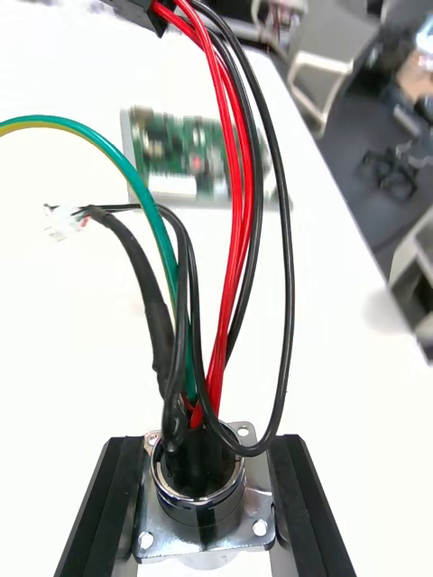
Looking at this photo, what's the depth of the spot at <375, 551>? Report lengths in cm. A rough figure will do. roughly 38 centimetres
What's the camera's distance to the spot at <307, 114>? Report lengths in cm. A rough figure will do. roughly 136 centimetres
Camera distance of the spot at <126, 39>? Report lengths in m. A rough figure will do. roughly 0.83 metres
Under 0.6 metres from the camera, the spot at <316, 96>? nope
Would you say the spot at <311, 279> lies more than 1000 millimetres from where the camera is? nope
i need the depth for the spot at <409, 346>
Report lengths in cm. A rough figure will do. roughly 57 centimetres
